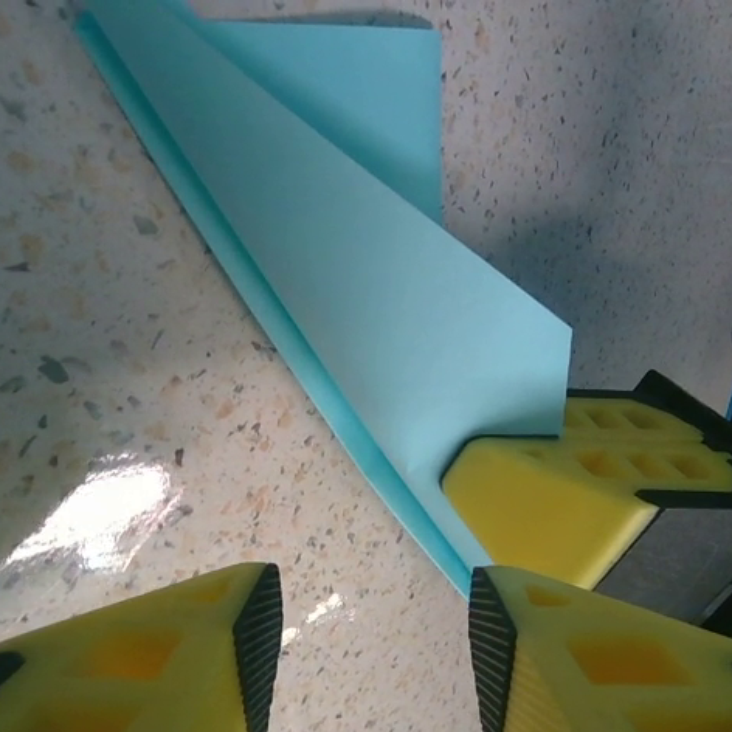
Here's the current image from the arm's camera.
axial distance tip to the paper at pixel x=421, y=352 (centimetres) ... 3.9
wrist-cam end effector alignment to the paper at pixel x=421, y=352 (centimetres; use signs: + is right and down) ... +0.8, -2.3
